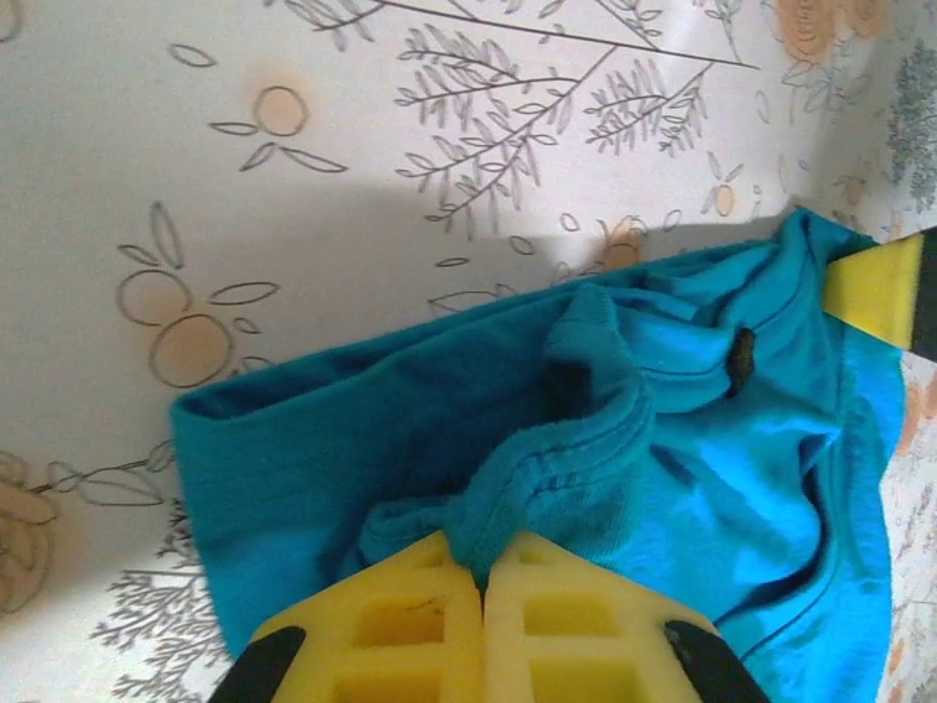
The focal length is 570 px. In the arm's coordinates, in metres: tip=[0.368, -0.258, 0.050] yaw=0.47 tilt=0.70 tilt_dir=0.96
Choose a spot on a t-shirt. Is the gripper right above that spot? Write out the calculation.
T-shirt: at (586, 440)
Spot straight below the gripper: (424, 522)
Gap right in the picture: about 0.018 m
Gap up in the picture: about 0.019 m
Picture right, in the arm's axes = (cos(yaw), sin(yaw)) = (cos(0.47), sin(0.47)) = (0.892, 0.453)
Picture up, in the arm's axes = (-sin(yaw), cos(yaw)) = (-0.453, 0.892)
Move = gap right * picture right + gap up * picture up = 0.018 * (0.892, 0.453) + 0.019 * (-0.453, 0.892) = (0.007, 0.025) m
Target = tip + move = (0.368, -0.258) + (0.007, 0.025) = (0.375, -0.233) m
Length of the move = sqrt(0.007^2 + 0.025^2) = 0.026 m
Lined up (within 0.02 m)? 0.026 >= 0.02, so no
